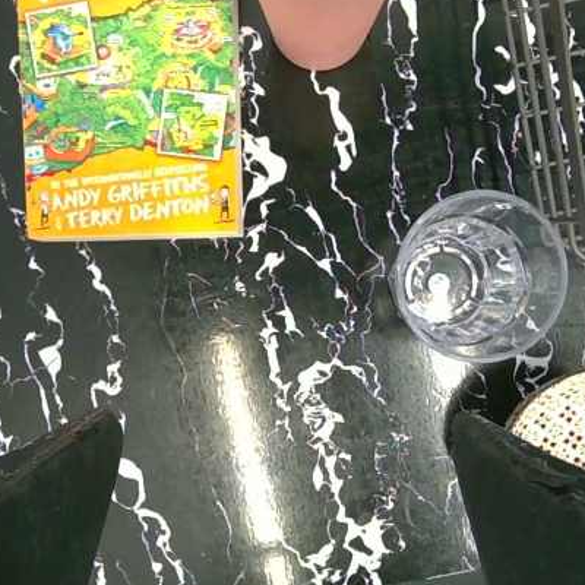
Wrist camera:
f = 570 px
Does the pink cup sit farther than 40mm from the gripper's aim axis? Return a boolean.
false
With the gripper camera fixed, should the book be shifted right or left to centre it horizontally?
right
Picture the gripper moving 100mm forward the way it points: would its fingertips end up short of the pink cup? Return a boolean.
true
